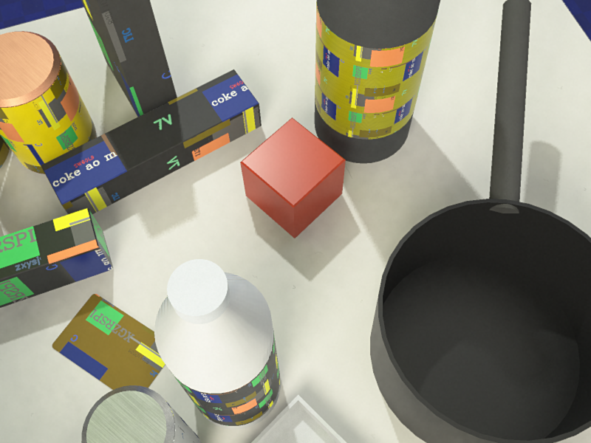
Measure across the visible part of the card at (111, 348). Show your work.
Physical size: about 5.4 cm
Opposite edges: (93, 376), (133, 318)
Size in pixels = sqrt((133 - 93)^2 + (376 - 318)^2) = 70 px
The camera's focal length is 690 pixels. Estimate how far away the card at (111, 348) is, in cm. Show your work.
Distance from the camera = focal length * physical size / size in pixels = 690 * 5.4 / 70 = 53.2 cm
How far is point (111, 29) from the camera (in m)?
0.514
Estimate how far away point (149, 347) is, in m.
0.544
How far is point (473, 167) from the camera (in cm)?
61.3
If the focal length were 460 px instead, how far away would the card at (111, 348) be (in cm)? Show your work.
Distance from the camera = focal length * physical size / size in pixels = 460 * 5.4 / 70 = 35.5 cm
